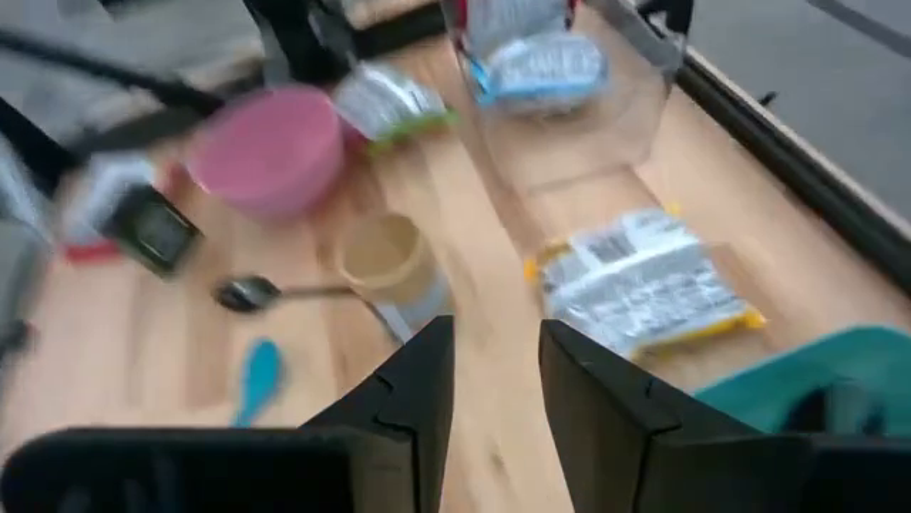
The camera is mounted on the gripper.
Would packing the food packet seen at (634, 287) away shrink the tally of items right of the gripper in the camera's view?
yes
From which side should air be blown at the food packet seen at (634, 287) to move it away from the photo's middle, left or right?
left
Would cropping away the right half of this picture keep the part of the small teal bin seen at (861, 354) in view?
no
